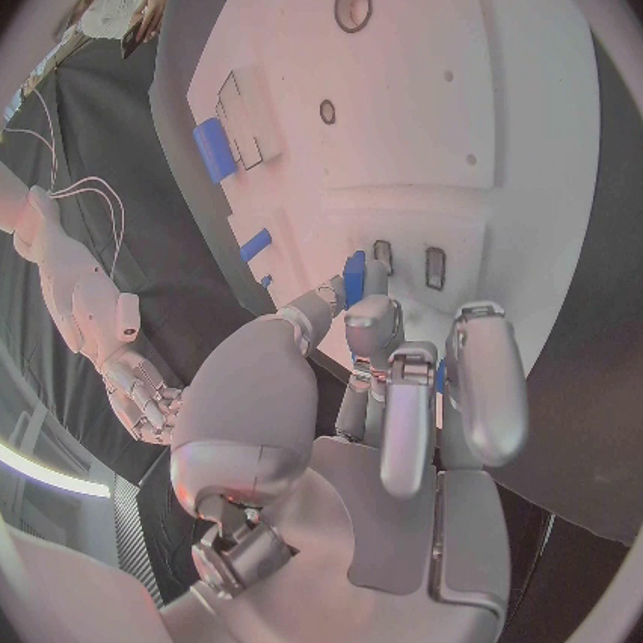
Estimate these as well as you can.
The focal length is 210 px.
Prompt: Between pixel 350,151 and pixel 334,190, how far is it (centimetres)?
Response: ~3.5 centimetres

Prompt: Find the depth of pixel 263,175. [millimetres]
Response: Around 190 millimetres.

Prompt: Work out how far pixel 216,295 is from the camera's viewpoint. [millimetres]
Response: I'd estimate 1167 millimetres.

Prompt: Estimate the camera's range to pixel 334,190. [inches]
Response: Depth: 5.5 inches.

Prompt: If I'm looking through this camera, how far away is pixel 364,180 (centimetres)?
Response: About 11.1 centimetres.

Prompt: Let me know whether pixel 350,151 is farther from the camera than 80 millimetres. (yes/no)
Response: yes

